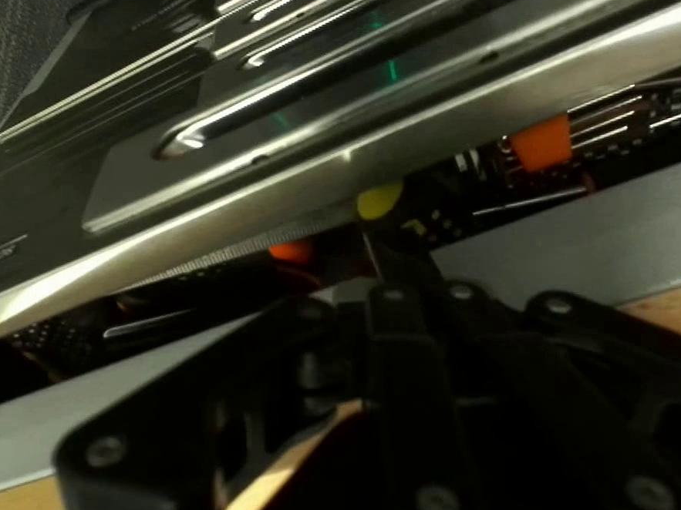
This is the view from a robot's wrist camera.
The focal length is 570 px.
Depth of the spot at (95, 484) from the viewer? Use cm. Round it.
8 centimetres

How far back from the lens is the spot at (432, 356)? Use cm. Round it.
10 centimetres

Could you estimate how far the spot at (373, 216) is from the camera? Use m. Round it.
0.19 metres

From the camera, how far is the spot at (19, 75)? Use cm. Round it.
104 centimetres

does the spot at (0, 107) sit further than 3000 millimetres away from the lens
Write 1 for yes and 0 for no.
0

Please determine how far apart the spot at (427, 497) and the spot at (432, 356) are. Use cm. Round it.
3 centimetres

